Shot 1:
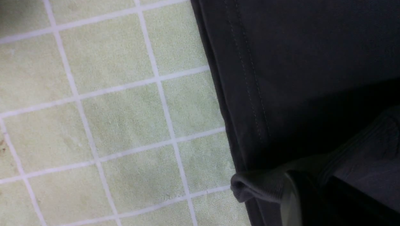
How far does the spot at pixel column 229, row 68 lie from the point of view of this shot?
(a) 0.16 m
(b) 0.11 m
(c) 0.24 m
a
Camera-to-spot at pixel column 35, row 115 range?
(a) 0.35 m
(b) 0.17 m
b
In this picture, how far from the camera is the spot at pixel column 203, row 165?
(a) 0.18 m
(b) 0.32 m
a
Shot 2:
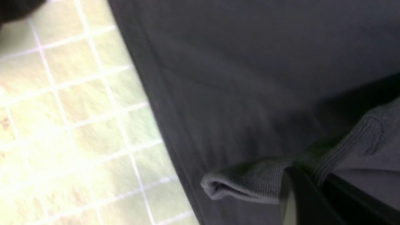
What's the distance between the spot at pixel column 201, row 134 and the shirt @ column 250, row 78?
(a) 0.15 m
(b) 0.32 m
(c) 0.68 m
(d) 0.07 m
d
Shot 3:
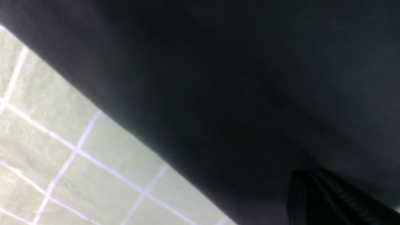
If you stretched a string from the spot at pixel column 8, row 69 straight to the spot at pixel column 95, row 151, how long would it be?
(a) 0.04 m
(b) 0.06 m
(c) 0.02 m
b
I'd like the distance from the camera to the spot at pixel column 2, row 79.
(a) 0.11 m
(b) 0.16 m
b
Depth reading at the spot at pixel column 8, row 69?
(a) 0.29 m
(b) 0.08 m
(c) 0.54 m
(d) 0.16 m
d
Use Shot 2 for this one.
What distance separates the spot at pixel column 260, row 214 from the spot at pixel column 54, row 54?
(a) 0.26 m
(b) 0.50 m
a
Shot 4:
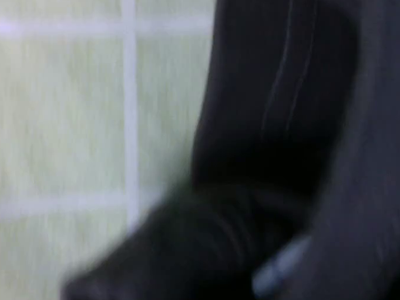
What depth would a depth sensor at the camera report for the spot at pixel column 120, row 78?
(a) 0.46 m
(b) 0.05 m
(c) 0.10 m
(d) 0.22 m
c
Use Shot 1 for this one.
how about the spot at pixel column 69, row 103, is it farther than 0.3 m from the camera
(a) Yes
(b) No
b
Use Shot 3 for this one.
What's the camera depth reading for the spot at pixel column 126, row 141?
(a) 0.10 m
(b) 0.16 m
b
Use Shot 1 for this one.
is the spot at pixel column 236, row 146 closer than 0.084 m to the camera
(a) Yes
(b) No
b
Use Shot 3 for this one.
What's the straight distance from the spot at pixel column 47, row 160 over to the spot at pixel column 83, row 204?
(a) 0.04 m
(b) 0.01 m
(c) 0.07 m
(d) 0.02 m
a
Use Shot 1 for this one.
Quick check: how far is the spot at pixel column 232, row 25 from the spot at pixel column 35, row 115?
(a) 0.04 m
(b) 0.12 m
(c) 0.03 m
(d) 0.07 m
b
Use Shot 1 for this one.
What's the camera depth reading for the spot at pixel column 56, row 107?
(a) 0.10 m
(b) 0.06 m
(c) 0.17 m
c
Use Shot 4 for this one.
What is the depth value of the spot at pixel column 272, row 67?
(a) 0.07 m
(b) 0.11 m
b
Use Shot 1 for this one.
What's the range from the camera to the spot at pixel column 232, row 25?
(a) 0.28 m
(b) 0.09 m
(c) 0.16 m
c
